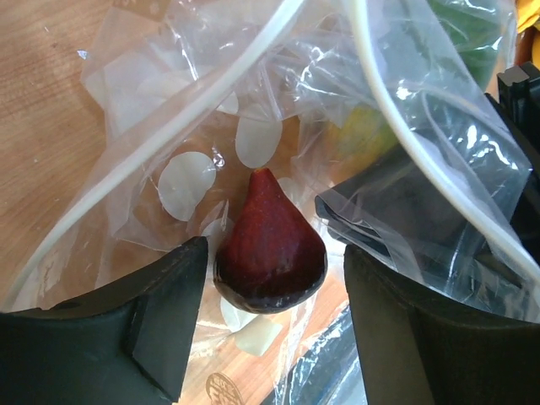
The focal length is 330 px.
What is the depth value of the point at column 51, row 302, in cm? 11.5 cm
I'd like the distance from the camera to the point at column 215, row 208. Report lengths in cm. 15.2 cm
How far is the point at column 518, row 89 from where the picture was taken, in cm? 11.4 cm
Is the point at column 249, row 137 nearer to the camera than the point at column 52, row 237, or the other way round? the point at column 52, row 237
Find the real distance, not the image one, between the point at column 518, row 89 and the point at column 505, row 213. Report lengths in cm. 4.6 cm
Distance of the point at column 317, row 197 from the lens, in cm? 16.5 cm
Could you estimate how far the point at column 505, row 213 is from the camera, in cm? 10.5 cm
